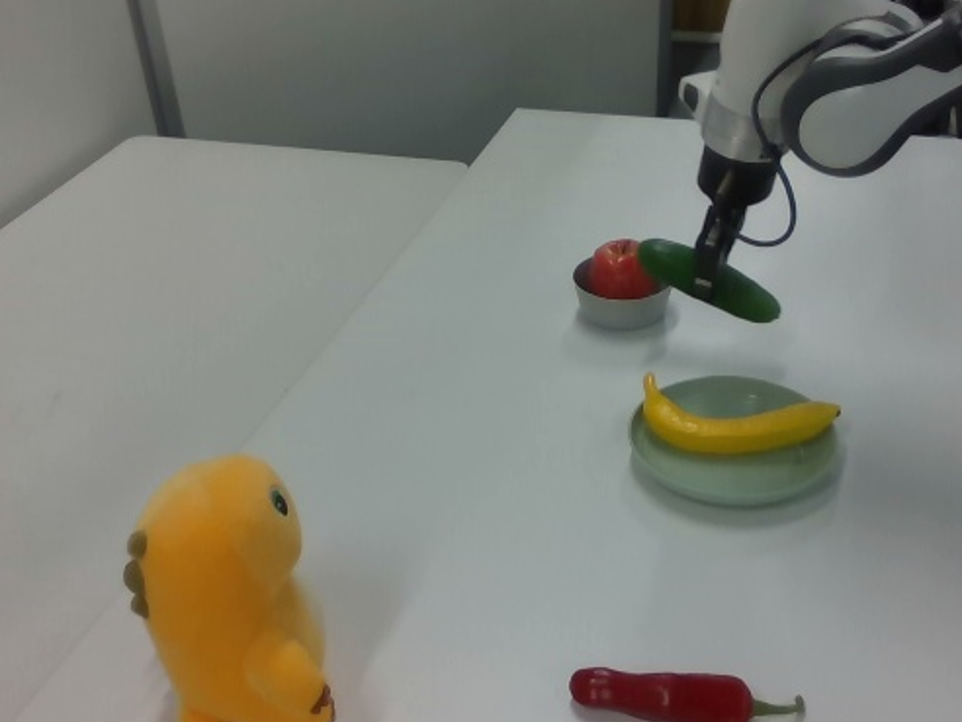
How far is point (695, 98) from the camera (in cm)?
114.5
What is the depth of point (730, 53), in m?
1.053
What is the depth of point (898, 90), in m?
0.930
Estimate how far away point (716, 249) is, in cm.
115.8
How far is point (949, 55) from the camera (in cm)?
90.4
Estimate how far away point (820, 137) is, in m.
0.968
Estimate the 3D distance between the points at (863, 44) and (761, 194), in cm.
20.0
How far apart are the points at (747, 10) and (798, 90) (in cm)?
9.7
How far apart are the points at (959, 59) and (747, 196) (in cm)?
26.8
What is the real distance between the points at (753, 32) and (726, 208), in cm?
18.4
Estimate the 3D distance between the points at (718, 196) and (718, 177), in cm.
2.1
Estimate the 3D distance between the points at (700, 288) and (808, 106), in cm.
29.7
